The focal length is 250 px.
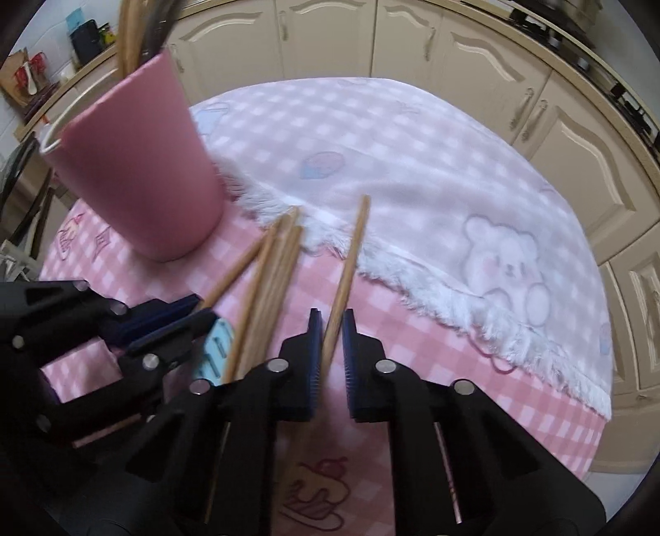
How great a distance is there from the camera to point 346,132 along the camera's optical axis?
0.606 ft

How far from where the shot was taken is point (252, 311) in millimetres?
125

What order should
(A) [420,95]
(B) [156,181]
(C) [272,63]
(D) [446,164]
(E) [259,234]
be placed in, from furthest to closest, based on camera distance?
(C) [272,63] → (A) [420,95] → (D) [446,164] → (E) [259,234] → (B) [156,181]

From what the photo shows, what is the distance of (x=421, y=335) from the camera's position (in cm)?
12.3

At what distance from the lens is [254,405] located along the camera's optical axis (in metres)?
0.061

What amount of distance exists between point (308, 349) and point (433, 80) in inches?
37.66

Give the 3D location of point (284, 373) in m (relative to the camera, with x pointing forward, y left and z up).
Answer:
(0.076, 0.016, -0.039)

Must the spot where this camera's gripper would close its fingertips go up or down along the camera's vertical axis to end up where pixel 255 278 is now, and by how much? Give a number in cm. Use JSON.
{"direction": "up", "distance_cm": 2.3}

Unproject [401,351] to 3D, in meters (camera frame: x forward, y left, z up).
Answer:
(0.120, -0.035, -0.050)

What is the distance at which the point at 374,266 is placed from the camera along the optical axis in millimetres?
135

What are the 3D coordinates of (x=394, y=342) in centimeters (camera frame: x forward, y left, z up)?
(12.2, -3.2, -4.5)

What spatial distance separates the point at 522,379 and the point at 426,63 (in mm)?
970

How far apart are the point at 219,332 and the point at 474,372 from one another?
13.9 centimetres

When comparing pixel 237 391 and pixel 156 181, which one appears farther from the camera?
pixel 156 181

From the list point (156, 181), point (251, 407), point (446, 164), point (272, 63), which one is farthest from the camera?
point (272, 63)

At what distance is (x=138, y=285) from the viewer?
0.134 metres

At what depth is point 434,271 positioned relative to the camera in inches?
5.32

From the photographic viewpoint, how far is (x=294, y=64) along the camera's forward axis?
86.6 centimetres

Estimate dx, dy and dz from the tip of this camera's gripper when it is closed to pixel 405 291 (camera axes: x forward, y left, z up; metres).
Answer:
(0.001, -0.037, 0.017)

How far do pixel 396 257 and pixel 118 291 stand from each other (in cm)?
18.9

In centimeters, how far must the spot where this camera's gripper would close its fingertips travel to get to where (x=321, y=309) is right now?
1.0

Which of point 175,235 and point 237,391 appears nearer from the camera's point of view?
point 237,391

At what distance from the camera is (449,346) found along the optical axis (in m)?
0.120

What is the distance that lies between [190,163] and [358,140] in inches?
4.81

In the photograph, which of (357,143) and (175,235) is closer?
(175,235)

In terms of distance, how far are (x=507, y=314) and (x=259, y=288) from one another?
142 millimetres

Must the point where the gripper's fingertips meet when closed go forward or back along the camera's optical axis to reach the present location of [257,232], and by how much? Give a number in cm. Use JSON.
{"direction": "forward", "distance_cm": 2.0}
